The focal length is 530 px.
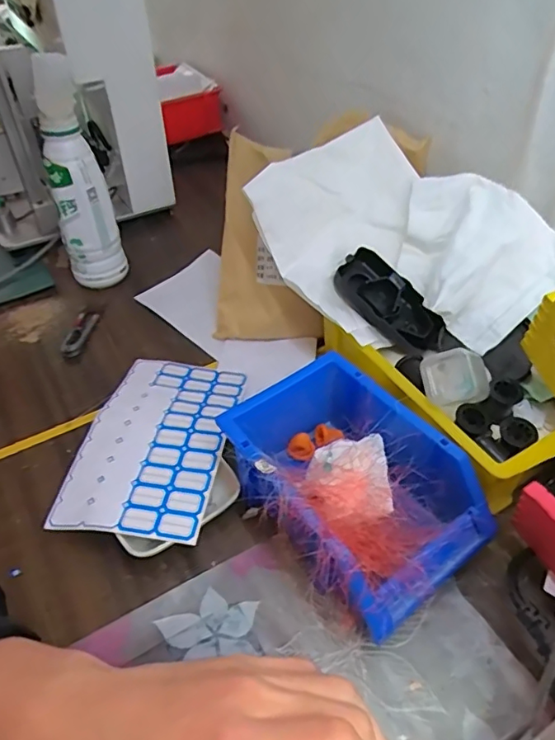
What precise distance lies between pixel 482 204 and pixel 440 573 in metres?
0.326

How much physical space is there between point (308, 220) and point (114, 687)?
405 millimetres

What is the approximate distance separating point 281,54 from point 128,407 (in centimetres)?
78.8

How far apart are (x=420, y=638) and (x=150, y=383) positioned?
12.57 inches

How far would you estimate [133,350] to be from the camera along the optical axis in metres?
0.573

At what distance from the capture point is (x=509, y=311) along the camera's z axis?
47.8 cm

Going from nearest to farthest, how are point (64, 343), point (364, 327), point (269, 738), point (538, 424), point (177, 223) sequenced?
point (269, 738) → point (538, 424) → point (364, 327) → point (64, 343) → point (177, 223)

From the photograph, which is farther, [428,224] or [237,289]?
[237,289]

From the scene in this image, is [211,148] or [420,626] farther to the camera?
[211,148]

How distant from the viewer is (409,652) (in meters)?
0.349

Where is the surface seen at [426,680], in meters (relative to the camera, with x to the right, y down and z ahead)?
(0.095, 0.197, 0.337)

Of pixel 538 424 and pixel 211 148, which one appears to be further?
pixel 211 148

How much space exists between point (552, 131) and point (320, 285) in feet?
0.783

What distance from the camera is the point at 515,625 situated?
0.357 metres

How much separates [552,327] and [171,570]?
32.8 centimetres

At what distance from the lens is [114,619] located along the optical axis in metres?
0.365

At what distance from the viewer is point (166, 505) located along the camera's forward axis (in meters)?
0.403

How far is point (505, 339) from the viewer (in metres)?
0.470

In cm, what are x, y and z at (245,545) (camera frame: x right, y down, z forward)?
(-2.5, 13.5, 40.7)

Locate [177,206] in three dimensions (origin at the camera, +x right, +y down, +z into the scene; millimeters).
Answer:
(-154, -252, 812)

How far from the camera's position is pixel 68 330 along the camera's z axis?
59.2 centimetres

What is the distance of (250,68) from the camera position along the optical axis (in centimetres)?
95.0

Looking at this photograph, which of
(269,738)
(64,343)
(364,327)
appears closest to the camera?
(269,738)
